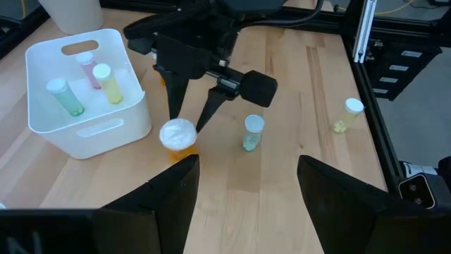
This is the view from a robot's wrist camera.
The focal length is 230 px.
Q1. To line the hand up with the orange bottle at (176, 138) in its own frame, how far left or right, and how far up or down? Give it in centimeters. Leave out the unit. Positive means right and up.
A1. (-7.5, -5.3)

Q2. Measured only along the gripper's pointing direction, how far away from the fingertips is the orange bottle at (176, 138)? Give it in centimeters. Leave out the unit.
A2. 16.8

